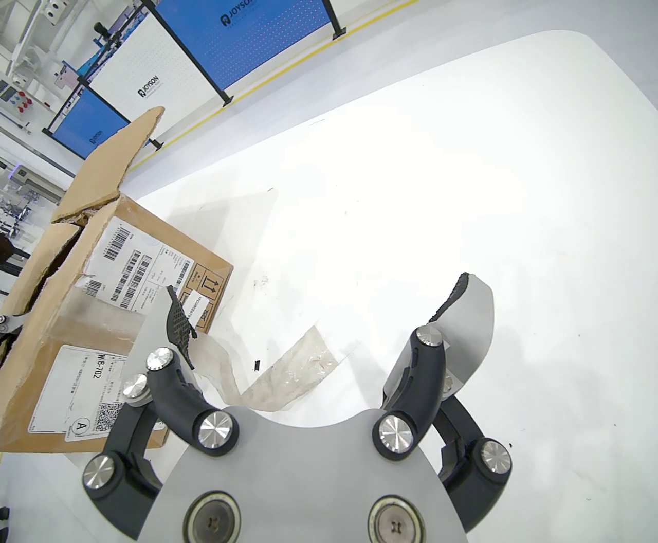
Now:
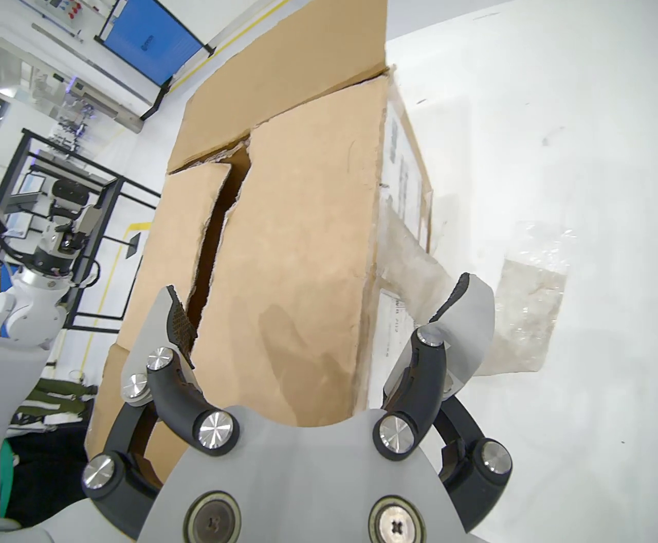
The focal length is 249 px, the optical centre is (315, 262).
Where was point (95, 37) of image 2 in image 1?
[44, 129]
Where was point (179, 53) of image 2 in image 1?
hidden
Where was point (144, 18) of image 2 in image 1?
[95, 115]
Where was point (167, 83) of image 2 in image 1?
hidden
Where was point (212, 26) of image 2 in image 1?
[161, 124]
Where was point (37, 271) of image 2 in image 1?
out of view
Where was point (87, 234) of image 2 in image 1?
out of view
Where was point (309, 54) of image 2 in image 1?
[131, 159]
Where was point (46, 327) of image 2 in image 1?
out of view
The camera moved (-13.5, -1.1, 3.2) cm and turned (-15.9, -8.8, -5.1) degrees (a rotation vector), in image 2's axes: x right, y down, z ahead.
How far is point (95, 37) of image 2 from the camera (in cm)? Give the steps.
Same point in image 1: (44, 129)
Lens distortion: too large to triangulate
Depth by eye ~ 296.5 cm
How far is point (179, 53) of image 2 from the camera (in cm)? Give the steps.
Same point in image 1: hidden, so can't triangulate
Depth by eye ~ 318.7 cm
